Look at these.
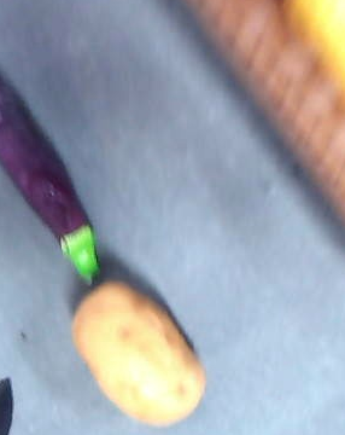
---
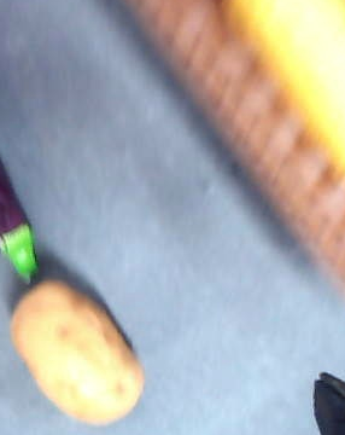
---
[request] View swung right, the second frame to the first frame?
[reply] No.
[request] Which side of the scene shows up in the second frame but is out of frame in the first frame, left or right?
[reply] Right.
